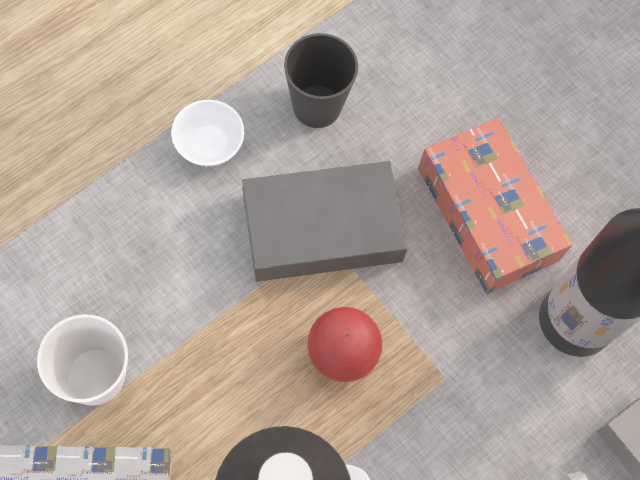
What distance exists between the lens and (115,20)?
2.171 metres

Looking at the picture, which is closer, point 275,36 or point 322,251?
point 322,251

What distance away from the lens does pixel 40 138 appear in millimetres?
2073

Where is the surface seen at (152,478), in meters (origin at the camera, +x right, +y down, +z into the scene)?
(-0.172, 0.245, 1.092)

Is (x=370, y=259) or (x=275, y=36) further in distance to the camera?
(x=275, y=36)

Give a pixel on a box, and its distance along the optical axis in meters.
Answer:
(323, 221), 1.188 meters

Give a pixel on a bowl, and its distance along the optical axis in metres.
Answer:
(207, 132), 1.266 metres

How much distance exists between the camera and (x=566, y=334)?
1.150m

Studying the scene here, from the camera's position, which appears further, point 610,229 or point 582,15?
point 582,15

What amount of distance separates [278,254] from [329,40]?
25.4 cm

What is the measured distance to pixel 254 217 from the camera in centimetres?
118.6

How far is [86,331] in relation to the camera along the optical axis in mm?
1125

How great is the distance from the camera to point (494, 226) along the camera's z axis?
3.889 feet

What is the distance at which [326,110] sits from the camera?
122.1 cm

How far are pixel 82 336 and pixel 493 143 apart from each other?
50.8 centimetres

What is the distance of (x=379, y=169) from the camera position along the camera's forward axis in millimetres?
1213

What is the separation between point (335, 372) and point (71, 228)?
0.353m

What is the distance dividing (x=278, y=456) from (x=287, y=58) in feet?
2.246

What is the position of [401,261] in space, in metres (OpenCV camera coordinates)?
(0.094, 0.025, 1.222)
